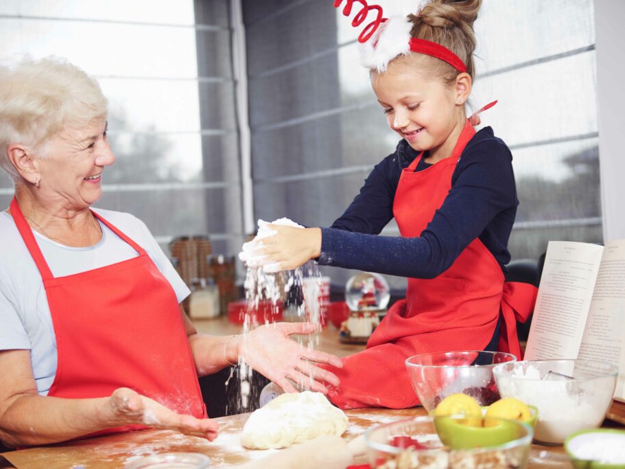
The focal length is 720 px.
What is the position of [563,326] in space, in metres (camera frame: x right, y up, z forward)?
(0.41, -0.15, 1.16)

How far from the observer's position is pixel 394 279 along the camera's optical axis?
10.9ft

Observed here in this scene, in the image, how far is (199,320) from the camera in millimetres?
3420

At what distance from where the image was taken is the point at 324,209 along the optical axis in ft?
12.6

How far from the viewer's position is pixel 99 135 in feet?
4.56

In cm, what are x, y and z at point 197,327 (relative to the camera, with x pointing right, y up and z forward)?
(-51, -41, 318)

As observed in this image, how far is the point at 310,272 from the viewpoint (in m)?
1.32

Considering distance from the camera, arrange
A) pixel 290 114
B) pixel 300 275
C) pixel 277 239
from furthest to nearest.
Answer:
pixel 290 114 > pixel 300 275 > pixel 277 239

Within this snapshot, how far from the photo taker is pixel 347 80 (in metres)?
3.65

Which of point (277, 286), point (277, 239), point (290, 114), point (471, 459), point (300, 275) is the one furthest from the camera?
point (290, 114)

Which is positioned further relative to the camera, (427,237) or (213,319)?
(213,319)

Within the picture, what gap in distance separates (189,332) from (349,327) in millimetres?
933

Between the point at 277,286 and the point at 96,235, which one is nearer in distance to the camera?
the point at 96,235

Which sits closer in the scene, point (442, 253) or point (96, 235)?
point (442, 253)

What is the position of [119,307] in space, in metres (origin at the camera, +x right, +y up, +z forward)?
(-0.36, -0.14, 1.35)

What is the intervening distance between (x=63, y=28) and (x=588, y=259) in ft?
11.3

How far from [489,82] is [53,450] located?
206 centimetres

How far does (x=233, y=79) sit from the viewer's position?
438cm

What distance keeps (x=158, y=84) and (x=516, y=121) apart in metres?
2.26

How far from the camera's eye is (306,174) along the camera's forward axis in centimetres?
399

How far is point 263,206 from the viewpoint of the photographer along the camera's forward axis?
14.3ft

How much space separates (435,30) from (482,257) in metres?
0.44

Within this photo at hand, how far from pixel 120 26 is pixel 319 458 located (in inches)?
142
